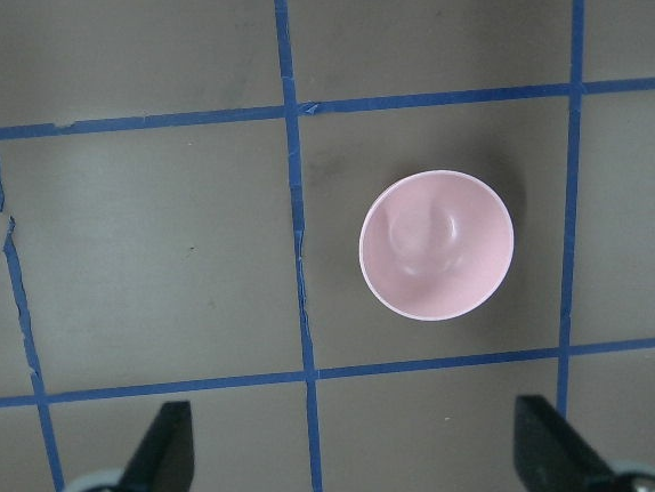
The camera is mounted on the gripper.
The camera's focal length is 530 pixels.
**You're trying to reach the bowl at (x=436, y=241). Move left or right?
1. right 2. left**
1

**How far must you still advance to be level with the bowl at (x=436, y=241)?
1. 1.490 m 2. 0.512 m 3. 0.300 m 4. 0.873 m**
3

